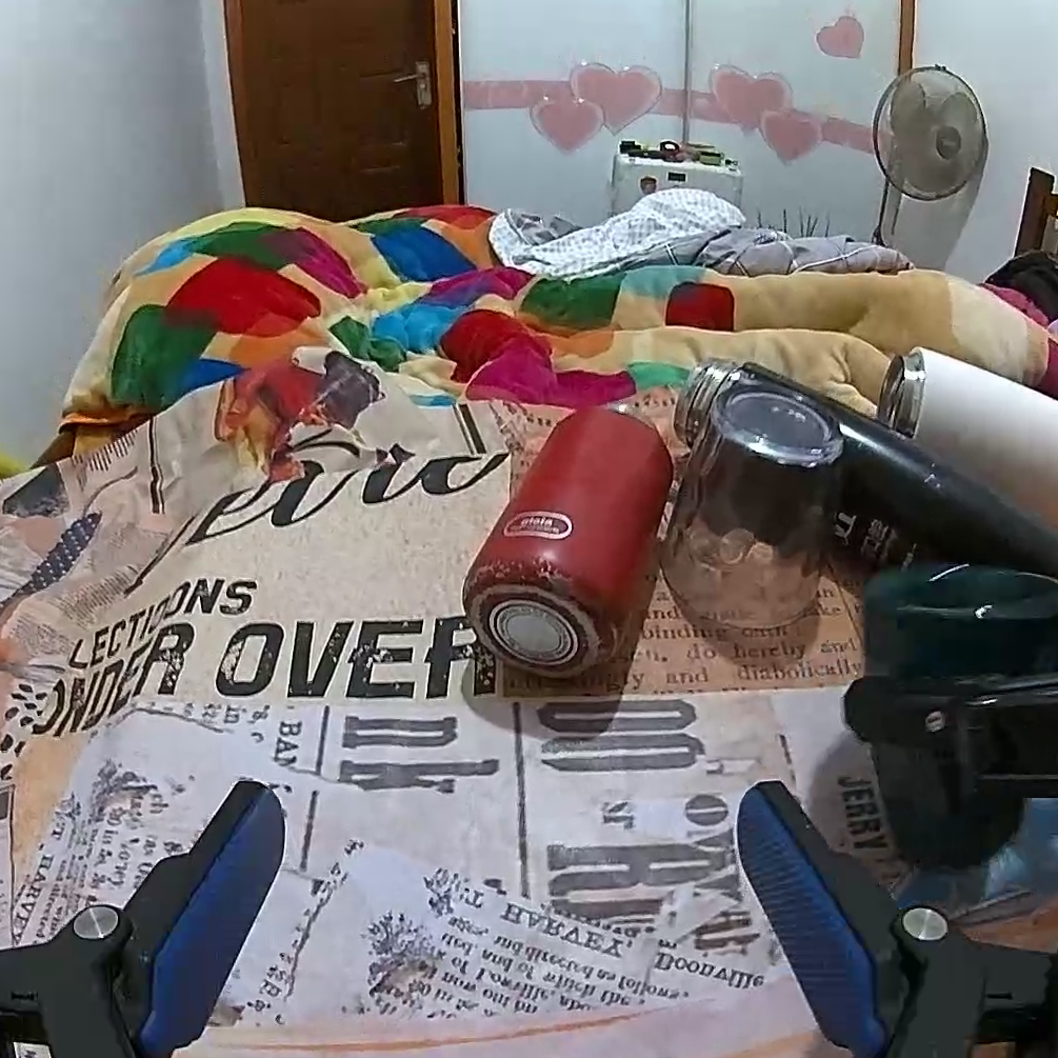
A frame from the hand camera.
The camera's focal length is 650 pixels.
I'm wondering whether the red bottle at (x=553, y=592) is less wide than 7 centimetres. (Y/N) Y
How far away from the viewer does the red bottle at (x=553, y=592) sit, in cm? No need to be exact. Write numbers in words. twenty-one centimetres
